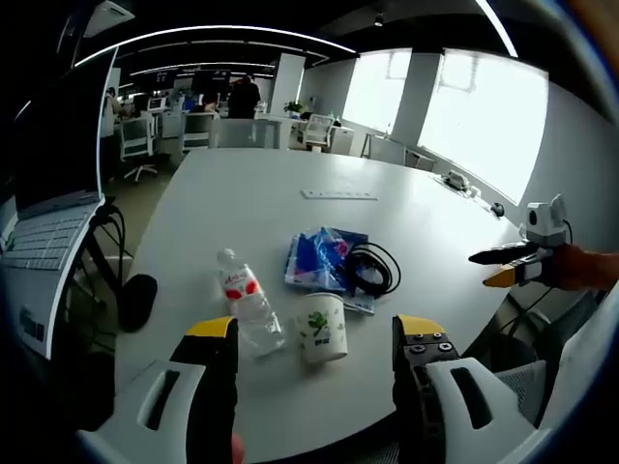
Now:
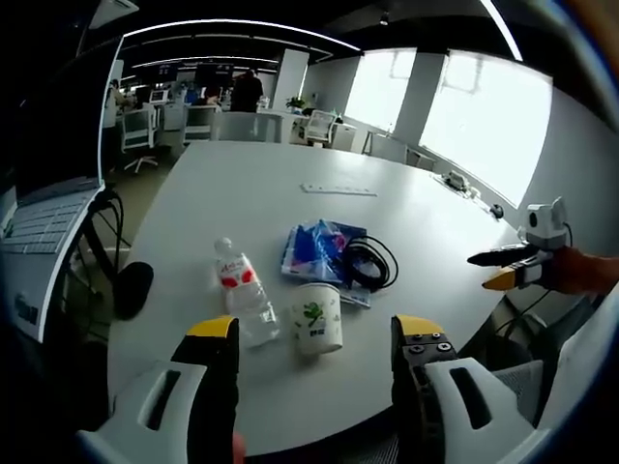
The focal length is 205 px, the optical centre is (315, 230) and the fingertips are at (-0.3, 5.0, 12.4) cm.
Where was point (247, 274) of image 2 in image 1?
[251, 286]
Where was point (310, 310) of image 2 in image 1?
[315, 320]
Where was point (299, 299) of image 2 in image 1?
[303, 309]
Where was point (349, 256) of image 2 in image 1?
[352, 263]
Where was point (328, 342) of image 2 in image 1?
[333, 351]
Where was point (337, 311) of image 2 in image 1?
[341, 320]
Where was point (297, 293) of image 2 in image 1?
[301, 303]
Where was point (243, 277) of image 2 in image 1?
[247, 289]
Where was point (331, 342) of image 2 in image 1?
[336, 350]
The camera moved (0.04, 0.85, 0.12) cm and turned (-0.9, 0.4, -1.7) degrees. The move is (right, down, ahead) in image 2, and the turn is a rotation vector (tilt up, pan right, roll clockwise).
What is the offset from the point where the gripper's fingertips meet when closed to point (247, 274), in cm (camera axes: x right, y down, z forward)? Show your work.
In image 1: (251, 286)
Lens distortion: small
With the camera's turn undone = (251, 286) rotated by (0.9, -0.4, 1.7) degrees = (248, 281)
Disparity in y = 281 − 274 = 7 px, too small to triangulate
Depth by eye ≈ 24.8 cm
Right of the camera ≈ -8.7 cm
Down from the camera ≈ 5.7 cm
Offset = (right, down, depth) − fingertips = (-8.7, 5.7, 24.8) − (-0.3, 5.0, 12.4) = (-8.4, 0.7, 12.4) cm
Would closing now pinch that exact spot? no
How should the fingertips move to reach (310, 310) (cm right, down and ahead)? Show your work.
In image 1: (315, 320)
Lens distortion: small
With the camera's turn undone = (315, 320) rotated by (0.9, -0.4, 1.7) degrees = (311, 316)
Disparity in y = 316 − 310 = 6 px, too small to triangulate
Depth by eye ≈ 22.8 cm
Right of the camera ≈ -0.5 cm
Down from the camera ≈ 9.4 cm
Offset = (right, down, depth) − fingertips = (-0.5, 9.4, 22.8) − (-0.3, 5.0, 12.4) = (-0.2, 4.4, 10.4) cm
Would closing now pinch that exact spot? no
